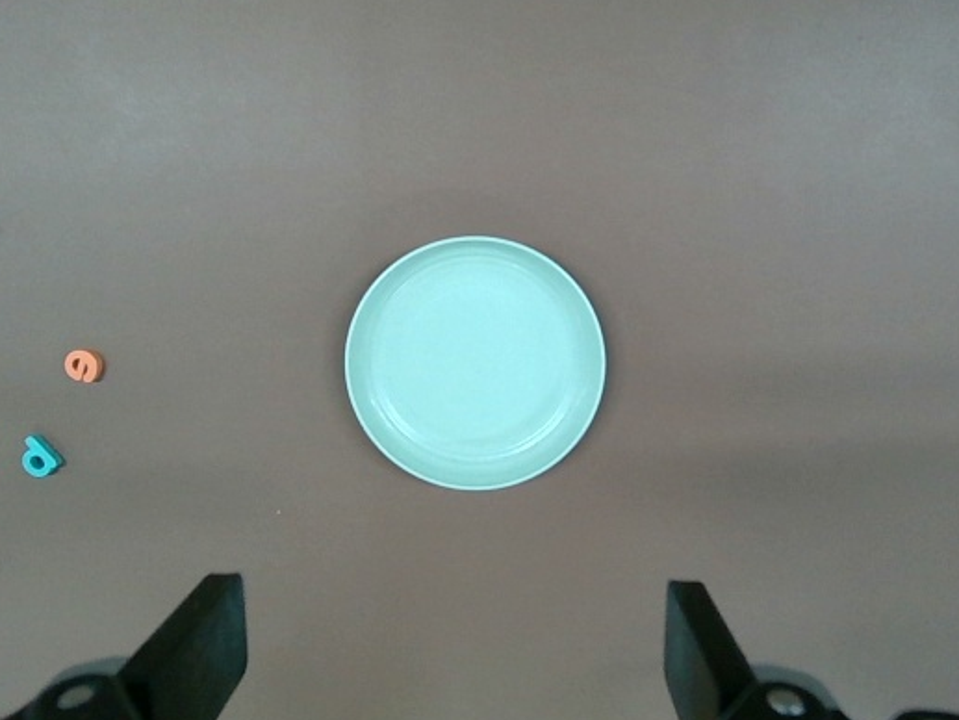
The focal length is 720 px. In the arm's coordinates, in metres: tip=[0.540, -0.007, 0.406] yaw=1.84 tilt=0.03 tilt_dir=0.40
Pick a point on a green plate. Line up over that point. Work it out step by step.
Green plate: pixel (473, 357)
Going straight down, the gripper lands at: (488, 335)
Gap right in the image ~ -0.011 m
Gap up in the image ~ -0.018 m
Image right, in the arm's axes = (cos(yaw), sin(yaw)) = (cos(1.84), sin(1.84)) = (-0.266, 0.964)
Image up, in the arm's axes = (-sin(yaw), cos(yaw)) = (-0.964, -0.266)
Move = gap right * image right + gap up * image up = -0.011 * (-0.266, 0.964) + (-0.018) * (-0.964, -0.266) = (0.020, -0.006) m
Target = tip + move = (0.540, -0.007) + (0.020, -0.006) = (0.560, -0.013) m
Distance to move = sqrt(0.020**2 + (-0.006)**2) = 0.021 m
Lined up to begin with (within 0.02 m)? 0.021 >= 0.02, so no
